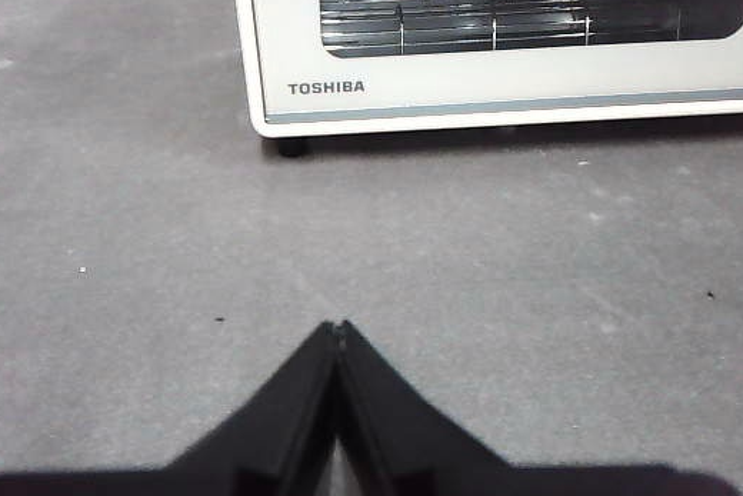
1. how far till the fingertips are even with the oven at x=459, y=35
The oven at x=459, y=35: 245 mm.
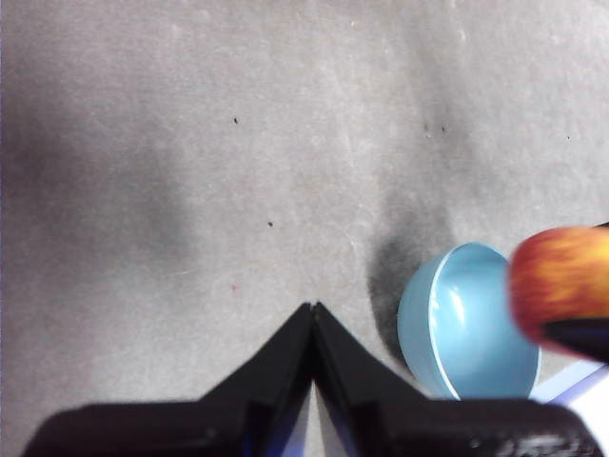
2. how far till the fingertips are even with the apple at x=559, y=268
The apple at x=559, y=268: 79 mm.
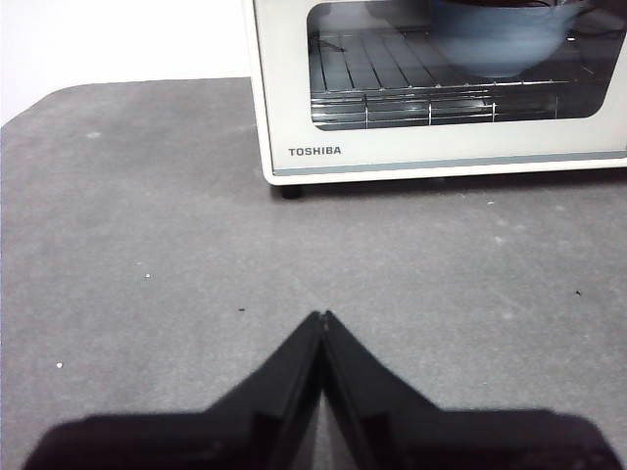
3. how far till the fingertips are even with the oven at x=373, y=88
The oven at x=373, y=88: 239 mm.
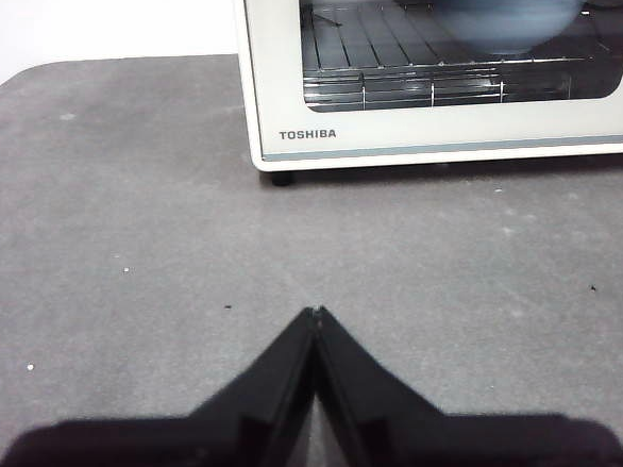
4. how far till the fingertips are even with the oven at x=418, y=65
The oven at x=418, y=65: 241 mm.
